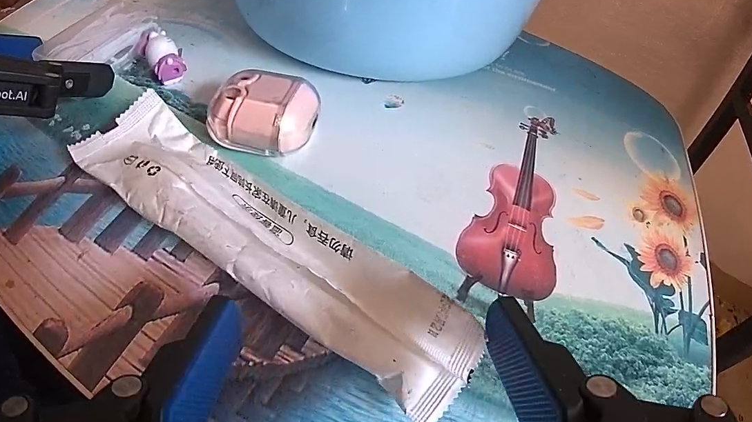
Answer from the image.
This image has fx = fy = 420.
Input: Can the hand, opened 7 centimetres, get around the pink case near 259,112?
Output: yes
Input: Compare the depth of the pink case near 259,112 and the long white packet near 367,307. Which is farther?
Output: That would be the pink case.
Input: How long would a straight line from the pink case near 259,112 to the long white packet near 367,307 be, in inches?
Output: Around 3.7 inches.
